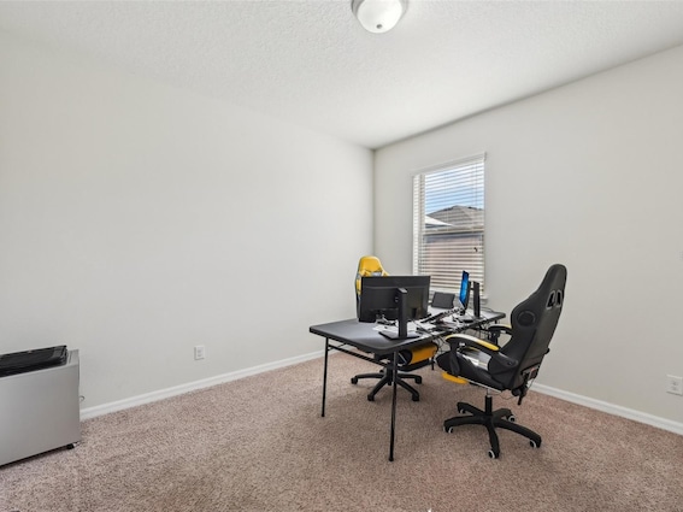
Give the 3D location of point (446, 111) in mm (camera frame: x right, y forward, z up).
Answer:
(1106, 3442, 1531)

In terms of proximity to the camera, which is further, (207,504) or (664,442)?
(664,442)

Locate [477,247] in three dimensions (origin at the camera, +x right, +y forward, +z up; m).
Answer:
(1.49, 3.57, 0.09)

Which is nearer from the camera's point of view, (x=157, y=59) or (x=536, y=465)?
(x=536, y=465)

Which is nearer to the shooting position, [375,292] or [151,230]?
[375,292]

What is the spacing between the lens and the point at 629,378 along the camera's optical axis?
2.57m

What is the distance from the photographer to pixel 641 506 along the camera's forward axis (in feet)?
5.43

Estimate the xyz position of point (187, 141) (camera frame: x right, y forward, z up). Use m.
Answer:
(-1.43, 2.98, 1.06)

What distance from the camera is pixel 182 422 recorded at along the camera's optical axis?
2.44m

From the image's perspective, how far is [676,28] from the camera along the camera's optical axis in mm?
2212

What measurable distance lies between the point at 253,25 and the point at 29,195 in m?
1.98

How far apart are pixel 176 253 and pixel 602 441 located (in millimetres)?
3584

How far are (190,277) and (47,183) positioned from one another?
1236mm

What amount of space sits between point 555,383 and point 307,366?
2.44 metres

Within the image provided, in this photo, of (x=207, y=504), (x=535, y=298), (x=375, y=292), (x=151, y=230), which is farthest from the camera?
(x=151, y=230)

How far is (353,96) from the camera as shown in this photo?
10.3 feet

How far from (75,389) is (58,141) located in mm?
1785

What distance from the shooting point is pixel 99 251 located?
8.31ft

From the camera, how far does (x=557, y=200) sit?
296cm

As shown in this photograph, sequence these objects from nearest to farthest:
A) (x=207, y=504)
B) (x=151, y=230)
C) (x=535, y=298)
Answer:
(x=207, y=504) < (x=535, y=298) < (x=151, y=230)

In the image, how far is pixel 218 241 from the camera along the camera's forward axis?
3.18 metres

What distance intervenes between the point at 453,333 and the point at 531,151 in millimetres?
1996

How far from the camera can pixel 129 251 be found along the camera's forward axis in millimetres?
2676
